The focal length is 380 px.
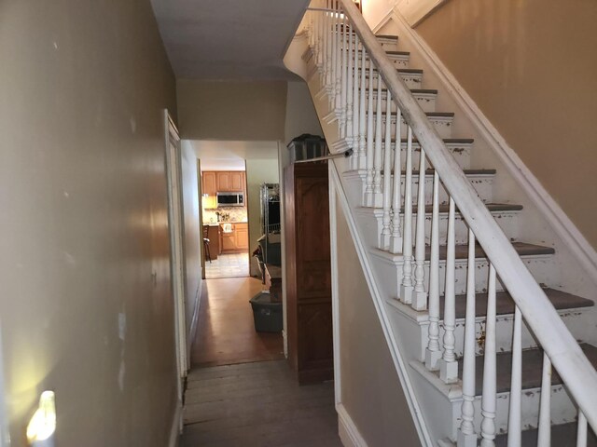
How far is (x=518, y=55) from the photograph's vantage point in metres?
2.21

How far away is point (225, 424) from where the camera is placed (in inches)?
109

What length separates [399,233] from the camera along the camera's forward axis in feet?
5.68

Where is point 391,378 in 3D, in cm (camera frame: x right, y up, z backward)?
(45, -76, -188)

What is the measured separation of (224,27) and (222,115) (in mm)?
1288

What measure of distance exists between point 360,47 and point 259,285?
506cm

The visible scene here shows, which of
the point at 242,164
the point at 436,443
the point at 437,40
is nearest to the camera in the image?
the point at 436,443

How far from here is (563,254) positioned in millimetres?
1945

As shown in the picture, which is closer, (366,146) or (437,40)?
(366,146)

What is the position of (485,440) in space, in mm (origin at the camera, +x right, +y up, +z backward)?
(599, -697, -1229)

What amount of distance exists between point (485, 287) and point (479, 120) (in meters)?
1.15

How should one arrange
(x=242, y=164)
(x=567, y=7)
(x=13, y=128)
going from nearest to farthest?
(x=13, y=128) → (x=567, y=7) → (x=242, y=164)

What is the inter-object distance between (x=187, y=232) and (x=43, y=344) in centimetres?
390

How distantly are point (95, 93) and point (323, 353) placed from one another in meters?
2.94

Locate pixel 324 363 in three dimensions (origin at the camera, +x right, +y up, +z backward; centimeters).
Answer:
(23, -126, -344)

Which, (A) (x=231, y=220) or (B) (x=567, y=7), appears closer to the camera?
(B) (x=567, y=7)

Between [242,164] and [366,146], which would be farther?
[242,164]

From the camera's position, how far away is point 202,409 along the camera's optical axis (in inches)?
117

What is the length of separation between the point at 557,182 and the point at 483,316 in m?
0.88

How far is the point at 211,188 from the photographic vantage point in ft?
35.3

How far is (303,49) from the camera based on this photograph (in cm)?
313

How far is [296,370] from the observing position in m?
3.45

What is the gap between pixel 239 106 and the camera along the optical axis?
3652 mm
